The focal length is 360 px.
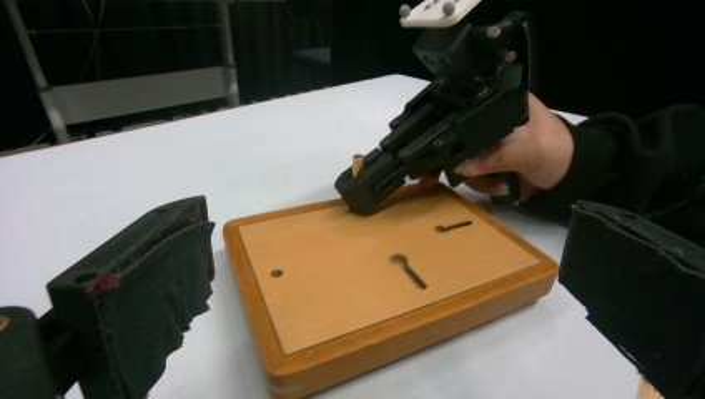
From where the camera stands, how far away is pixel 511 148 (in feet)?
0.796

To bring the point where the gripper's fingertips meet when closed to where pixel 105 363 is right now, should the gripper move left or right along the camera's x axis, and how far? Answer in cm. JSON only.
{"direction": "left", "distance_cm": 5.0}

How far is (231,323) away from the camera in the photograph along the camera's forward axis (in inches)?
7.66

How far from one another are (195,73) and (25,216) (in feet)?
5.323

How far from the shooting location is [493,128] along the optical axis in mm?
226

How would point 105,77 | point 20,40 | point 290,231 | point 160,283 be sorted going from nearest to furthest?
point 160,283
point 290,231
point 20,40
point 105,77

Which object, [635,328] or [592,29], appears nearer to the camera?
[635,328]

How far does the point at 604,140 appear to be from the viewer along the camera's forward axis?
259 mm

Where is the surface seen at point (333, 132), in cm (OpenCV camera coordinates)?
(-2.4, -8.4, 44.9)

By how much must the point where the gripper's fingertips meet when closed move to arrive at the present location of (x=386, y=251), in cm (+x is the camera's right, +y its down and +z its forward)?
(1.1, 2.4, 10.3)

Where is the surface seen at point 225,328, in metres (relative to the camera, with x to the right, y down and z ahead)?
(-0.068, 0.068, 0.191)

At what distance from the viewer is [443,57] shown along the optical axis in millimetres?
229

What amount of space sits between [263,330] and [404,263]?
8.6cm

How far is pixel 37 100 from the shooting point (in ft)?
4.752

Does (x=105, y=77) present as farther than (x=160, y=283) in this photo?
Yes

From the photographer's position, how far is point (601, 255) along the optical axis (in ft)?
0.252

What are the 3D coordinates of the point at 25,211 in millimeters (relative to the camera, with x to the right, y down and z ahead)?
(-250, 9, 274)

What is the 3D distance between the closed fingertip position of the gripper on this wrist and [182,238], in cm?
5.9

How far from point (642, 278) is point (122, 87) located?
6.210ft

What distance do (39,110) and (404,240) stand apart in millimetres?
1881

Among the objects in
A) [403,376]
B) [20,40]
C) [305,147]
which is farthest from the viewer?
[20,40]

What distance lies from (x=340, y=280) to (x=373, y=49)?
3.954ft

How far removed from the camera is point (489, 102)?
0.720ft

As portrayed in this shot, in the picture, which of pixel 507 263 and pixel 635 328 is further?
pixel 507 263

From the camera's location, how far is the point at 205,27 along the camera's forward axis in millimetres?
1952

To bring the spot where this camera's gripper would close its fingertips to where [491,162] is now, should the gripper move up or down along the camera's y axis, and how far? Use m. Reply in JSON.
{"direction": "up", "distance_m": 0.033}

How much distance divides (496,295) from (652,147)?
0.558 ft
